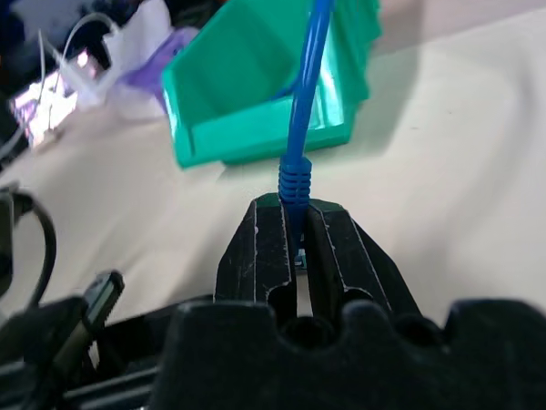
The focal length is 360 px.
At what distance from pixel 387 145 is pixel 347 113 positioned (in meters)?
0.03

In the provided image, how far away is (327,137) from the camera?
0.19m

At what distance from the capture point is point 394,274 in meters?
0.07

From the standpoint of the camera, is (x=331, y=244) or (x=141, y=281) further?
(x=141, y=281)

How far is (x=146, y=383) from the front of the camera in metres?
0.11

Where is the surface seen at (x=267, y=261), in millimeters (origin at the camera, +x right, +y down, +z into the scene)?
(-1, 11, 70)

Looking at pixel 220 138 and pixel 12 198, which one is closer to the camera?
pixel 12 198

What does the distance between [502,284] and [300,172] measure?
0.08 meters

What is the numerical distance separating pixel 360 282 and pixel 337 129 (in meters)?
0.13

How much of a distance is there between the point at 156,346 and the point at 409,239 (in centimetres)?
11.0

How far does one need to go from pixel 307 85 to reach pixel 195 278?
144mm

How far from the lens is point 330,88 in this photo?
0.18 m

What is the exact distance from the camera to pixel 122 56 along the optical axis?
1.248 ft

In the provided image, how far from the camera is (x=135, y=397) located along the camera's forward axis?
0.10 metres

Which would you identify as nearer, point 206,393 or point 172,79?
point 206,393

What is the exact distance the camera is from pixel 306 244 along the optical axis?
10.2cm

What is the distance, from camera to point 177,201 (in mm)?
261

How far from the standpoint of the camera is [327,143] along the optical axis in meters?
0.22

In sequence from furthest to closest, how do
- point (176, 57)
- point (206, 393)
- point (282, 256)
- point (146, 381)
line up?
point (176, 57) > point (146, 381) > point (282, 256) > point (206, 393)

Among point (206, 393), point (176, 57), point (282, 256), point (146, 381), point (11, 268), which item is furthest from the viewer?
point (176, 57)

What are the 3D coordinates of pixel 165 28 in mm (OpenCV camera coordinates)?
(-130, -213, 427)

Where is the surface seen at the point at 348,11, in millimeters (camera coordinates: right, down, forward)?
(47, -120, 222)

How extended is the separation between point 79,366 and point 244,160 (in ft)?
0.53
